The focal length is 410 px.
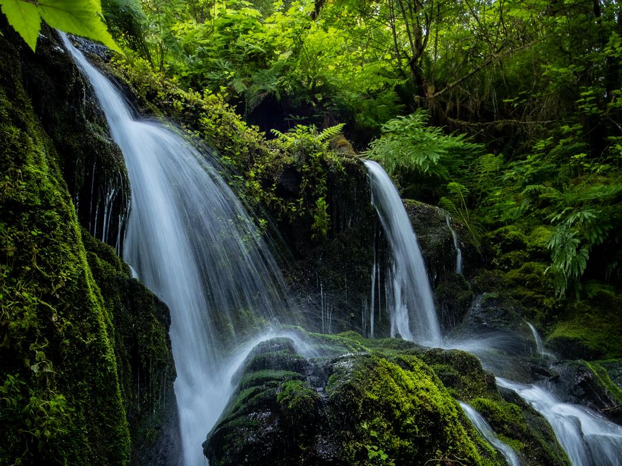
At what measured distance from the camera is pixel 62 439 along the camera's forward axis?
1851 millimetres

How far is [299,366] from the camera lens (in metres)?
3.41

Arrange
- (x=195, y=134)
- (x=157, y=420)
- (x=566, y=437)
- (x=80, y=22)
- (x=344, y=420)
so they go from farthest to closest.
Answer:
(x=195, y=134)
(x=566, y=437)
(x=157, y=420)
(x=344, y=420)
(x=80, y=22)

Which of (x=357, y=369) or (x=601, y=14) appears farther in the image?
(x=601, y=14)

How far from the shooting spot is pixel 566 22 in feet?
26.2

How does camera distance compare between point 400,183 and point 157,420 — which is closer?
point 157,420

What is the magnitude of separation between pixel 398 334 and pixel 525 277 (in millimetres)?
2746

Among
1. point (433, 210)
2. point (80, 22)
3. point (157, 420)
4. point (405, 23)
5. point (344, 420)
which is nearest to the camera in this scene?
point (80, 22)

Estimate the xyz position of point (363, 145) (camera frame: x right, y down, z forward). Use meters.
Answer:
(1.41, -2.34, 11.02)

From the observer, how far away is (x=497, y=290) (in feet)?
24.2

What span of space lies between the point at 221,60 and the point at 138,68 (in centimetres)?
300

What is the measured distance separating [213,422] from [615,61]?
9196mm

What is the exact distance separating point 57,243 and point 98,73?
503cm

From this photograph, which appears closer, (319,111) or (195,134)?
(195,134)

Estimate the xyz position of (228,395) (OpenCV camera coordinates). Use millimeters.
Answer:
(-797, 1579, 4060)

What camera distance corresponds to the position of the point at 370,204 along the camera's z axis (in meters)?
7.51

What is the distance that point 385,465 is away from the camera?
8.66 feet

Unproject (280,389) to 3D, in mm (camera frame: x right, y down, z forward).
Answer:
(-223, 1159, 3074)

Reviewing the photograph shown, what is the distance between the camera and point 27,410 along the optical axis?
174cm

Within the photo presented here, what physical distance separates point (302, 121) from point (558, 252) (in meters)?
6.29

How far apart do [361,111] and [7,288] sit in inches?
384

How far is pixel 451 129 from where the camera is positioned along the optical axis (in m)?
11.3

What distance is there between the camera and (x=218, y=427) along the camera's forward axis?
3.05m
